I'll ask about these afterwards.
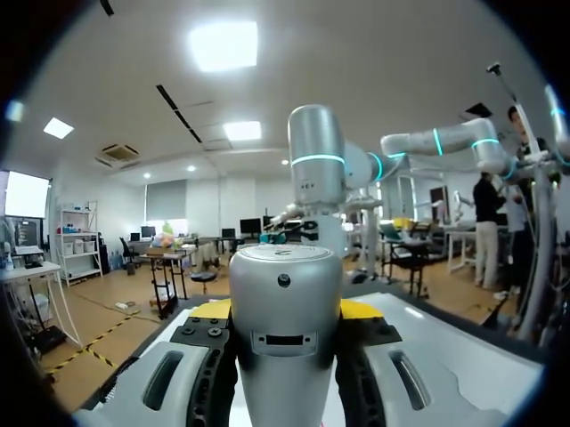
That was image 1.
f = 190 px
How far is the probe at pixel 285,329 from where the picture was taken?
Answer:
approximately 0.07 m
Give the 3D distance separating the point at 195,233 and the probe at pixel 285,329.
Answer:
approximately 5.17 m
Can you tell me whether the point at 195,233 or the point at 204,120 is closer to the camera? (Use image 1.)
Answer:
the point at 204,120
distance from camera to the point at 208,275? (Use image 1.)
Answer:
approximately 2.14 m
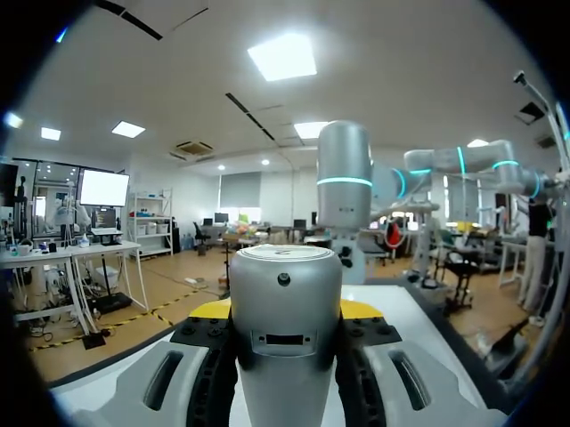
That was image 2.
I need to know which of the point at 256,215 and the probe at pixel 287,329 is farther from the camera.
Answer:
the point at 256,215
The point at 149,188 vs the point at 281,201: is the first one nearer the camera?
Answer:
yes
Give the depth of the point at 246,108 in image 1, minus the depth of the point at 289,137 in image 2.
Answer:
-1.25 m
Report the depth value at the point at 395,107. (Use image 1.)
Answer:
approximately 2.15 m
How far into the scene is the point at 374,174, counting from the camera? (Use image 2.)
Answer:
approximately 0.34 m
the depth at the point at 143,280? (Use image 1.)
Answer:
approximately 2.88 m
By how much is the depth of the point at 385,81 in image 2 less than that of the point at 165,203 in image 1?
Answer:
2.86 m
